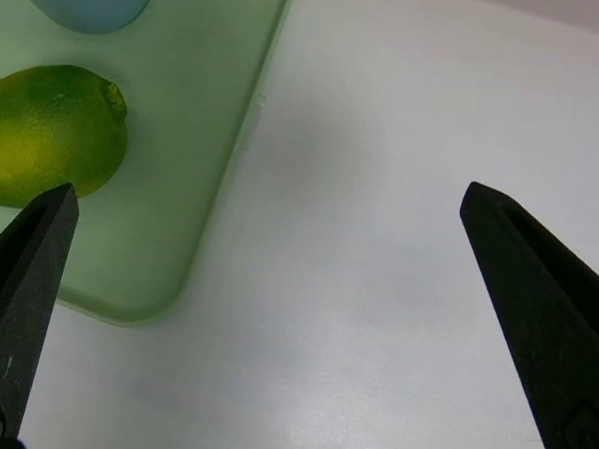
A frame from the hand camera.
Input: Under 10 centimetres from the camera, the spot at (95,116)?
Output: No.
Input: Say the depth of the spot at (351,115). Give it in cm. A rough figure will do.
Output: 28 centimetres.
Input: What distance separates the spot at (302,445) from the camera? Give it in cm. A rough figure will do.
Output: 27 centimetres.
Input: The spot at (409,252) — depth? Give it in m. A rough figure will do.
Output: 0.28 metres.
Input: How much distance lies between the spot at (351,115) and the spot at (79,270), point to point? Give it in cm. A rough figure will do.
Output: 17 centimetres.
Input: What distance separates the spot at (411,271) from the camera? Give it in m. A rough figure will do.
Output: 0.28 metres.
